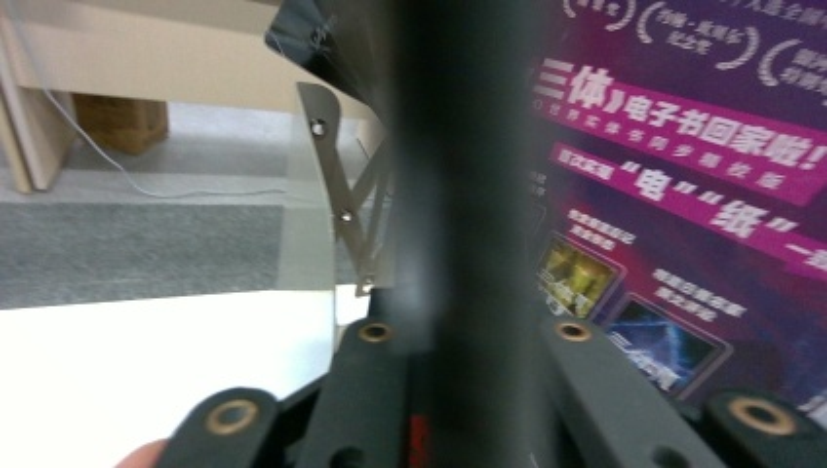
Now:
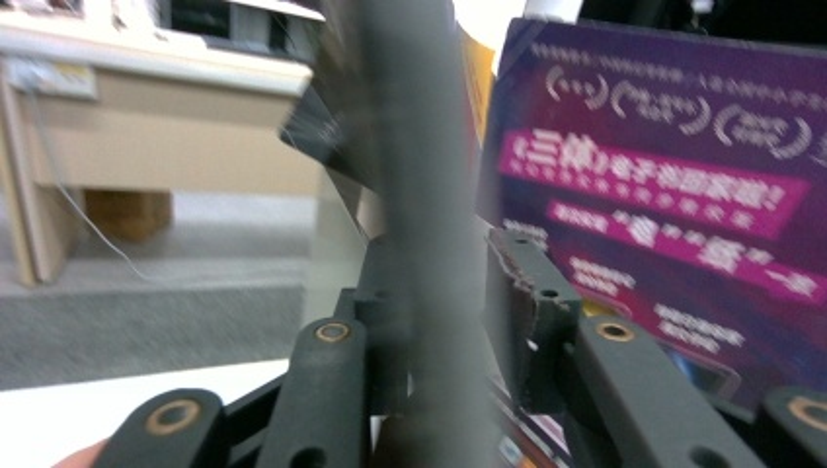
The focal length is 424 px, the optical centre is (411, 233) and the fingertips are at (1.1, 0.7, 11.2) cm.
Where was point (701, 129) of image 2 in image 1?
[740, 64]
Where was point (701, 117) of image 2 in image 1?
[744, 51]
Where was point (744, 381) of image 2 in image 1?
[734, 355]
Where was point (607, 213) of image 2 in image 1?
[615, 161]
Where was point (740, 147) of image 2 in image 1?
[786, 92]
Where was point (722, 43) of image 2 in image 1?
out of view
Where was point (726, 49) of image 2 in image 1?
out of view
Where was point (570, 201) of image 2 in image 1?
[574, 144]
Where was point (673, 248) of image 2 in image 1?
[683, 206]
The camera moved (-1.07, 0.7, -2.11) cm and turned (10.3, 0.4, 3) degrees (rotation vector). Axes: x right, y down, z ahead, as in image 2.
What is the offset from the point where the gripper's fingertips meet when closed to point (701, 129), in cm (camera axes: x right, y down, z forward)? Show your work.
In image 1: (740, 64)
Lens distortion: small
Corrected for the turn = (740, 64) rotated by (-10.3, -0.4, -3) degrees = (711, 132)
Shift in x = 711 - 701 = 10 px
Pixels from centre = 711 - 411 = 300 px
Depth = (focal length * move right - pixels from centre * move ahead) / shift = (424 * (-1.07) - 300 * (-2.11)) / 10 = (-453.68 - (-633)) / 10 = 179.32 / 10 = 17.9 cm
Right of the camera ≈ 12.4 cm
Down from the camera ≈ -4.5 cm
Offset = (right, down, depth) - fingertips = (12.4, -4.5, 17.9) - (1.1, 0.7, 11.2) = (11.3, -5.2, 6.7) cm
If I closed now, would that point be between the fingertips? no
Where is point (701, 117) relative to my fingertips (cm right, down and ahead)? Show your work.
In image 1: (744, 51)
Lens distortion: small
Corrected for the turn = (744, 51) rotated by (-10.3, -0.4, -3) degrees = (712, 121)
Shift in x = 712 - 701 = 11 px
Pixels from centre = 712 - 411 = 301 px
Depth = (focal length * move right - pixels from centre * move ahead) / shift = (424 * (-1.07) - 301 * (-2.11)) / 11 = (-453.68 - (-635.11)) / 11 = 181.43 / 11 = 16.5 cm
Right of the camera = (x - centre x) * depth / focal length = (701 - 411) * 16.5 / 424 = 11.3 cm
Down from the camera = (y - centre y) * depth / focal length = (117 - 233) * 16.5 / 424 = -4.5 cm
Offset = (right, down, depth) - fingertips = (11.3, -4.5, 16.5) - (1.1, 0.7, 11.2) = (10.2, -5.2, 5.3) cm
If I closed now, would that point be between the fingertips? no
